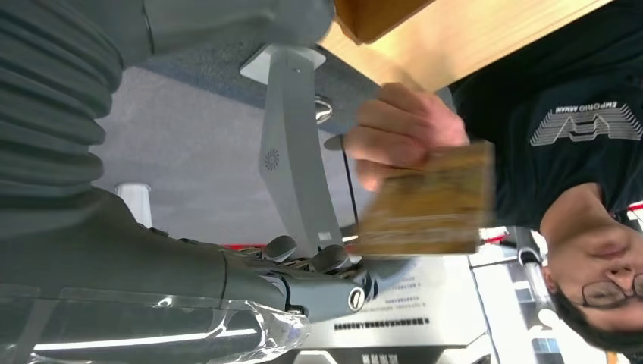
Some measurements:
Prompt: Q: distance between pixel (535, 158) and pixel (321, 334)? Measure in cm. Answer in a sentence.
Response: The Euclidean distance from pixel (535, 158) to pixel (321, 334) measures 655.9 centimetres.

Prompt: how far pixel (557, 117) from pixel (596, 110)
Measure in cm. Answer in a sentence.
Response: The segment joining pixel (557, 117) and pixel (596, 110) has a length of 8.0 centimetres.

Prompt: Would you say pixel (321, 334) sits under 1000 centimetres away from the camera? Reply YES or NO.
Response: YES

